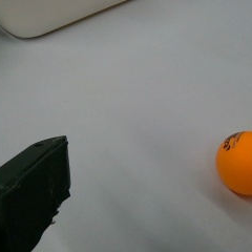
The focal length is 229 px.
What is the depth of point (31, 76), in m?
0.251
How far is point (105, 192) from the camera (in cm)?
15.8
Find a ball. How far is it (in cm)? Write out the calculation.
Pixel: (249, 162)
Endpoints: (249, 131), (249, 195)
Span in the image = 195 - 131 = 64 px
Physical span ≈ 3.9 cm
Distance = focal length · physical span / span in the image = 229 · 3.9 / 64 = 14.0 cm
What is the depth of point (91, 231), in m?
0.141
